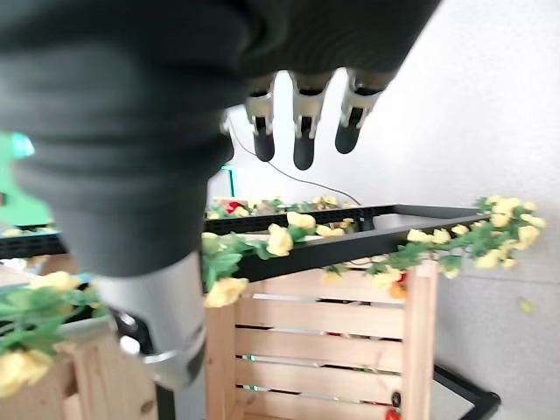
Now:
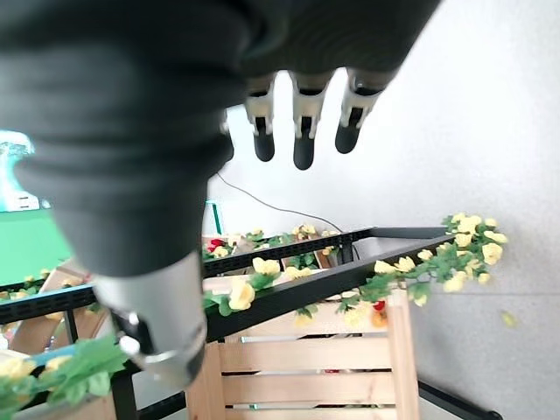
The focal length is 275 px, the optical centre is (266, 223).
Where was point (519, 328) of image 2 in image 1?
[535, 316]
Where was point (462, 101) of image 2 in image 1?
[518, 73]
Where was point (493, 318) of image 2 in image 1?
[510, 304]
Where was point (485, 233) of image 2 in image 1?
[522, 216]
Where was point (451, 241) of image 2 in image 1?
[487, 220]
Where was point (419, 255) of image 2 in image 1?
[454, 229]
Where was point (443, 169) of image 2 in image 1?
[484, 146]
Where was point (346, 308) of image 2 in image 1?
[376, 271]
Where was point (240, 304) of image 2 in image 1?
[279, 250]
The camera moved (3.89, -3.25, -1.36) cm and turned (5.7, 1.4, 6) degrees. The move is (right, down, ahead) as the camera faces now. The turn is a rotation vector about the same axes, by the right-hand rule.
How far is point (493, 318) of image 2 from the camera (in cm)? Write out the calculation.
Same point in image 1: (510, 304)
Lens distortion: small
With the camera's turn undone = (510, 304) rotated by (-5.7, -1.4, -6) degrees = (514, 306)
Parallax in x = 514 - 493 = 21 px
Pixels from centre = 514 - 266 = 248 px
Depth = (focal length * move right - pixels from centre * move ahead) / parallax = (275 * 3.89 - 248 * (-1.36)) / 21 = (1069.75 - (-337.28)) / 21 = 1407.03 / 21 = 67.0 cm
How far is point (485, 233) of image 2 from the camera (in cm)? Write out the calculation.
Same point in image 1: (522, 216)
Lens distortion: small
With the camera's turn undone = (522, 216) rotated by (-5.7, -1.4, -6) degrees = (509, 217)
Parallax in x = 509 - 485 = 24 px
Pixels from centre = 509 - 266 = 243 px
Depth = (focal length * move right - pixels from centre * move ahead) / parallax = (275 * 3.89 - 243 * (-1.36)) / 24 = (1069.75 - (-330.48)) / 24 = 1400.23 / 24 = 58.3 cm
